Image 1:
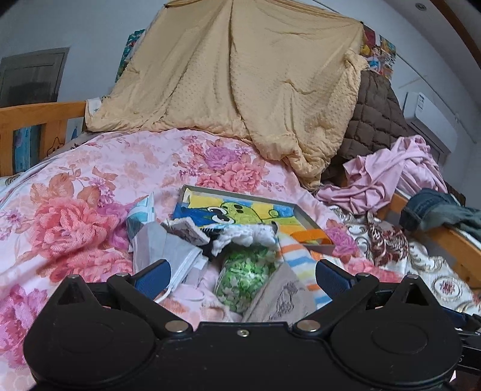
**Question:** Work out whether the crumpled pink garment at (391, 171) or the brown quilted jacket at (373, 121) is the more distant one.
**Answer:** brown quilted jacket

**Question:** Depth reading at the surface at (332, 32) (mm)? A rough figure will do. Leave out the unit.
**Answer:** 1052

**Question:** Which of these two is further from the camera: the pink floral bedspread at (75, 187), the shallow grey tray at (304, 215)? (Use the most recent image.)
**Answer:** shallow grey tray

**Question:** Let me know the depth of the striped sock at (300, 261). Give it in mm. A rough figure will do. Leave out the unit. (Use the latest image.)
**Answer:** 320

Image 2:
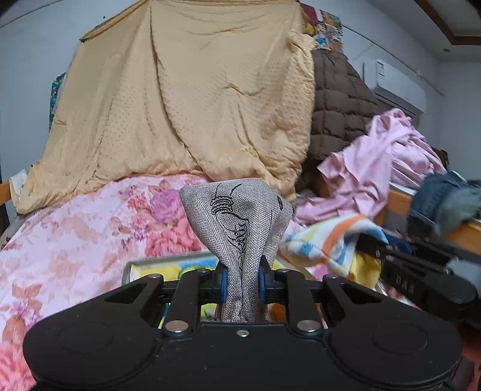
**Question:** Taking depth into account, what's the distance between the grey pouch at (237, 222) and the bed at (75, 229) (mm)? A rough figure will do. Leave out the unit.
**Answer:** 527

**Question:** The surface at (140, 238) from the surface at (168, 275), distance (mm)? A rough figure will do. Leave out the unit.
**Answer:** 159

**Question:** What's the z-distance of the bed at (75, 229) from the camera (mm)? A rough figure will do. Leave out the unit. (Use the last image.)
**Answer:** 451

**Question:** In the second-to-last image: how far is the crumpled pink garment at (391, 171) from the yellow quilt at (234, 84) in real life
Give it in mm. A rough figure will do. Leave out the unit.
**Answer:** 790

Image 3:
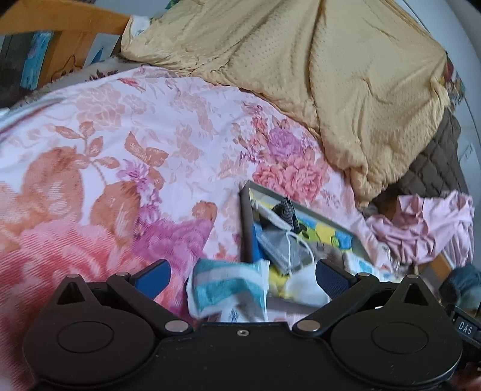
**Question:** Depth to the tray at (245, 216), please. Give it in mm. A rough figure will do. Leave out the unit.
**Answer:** 361

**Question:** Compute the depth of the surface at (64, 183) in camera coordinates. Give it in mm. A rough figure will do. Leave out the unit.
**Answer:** 120

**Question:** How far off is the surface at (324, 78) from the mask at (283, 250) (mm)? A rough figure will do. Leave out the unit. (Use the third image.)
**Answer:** 745

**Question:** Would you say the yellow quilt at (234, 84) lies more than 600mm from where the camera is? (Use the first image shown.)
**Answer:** Yep.

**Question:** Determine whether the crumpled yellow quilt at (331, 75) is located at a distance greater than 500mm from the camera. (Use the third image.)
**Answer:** Yep.

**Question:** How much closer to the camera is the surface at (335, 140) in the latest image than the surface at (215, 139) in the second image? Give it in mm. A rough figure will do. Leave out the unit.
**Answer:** 165

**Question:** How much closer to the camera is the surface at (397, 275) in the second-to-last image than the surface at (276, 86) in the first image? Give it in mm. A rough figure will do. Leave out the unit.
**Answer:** 923

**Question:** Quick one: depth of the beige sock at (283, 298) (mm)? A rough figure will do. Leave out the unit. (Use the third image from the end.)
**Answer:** 260

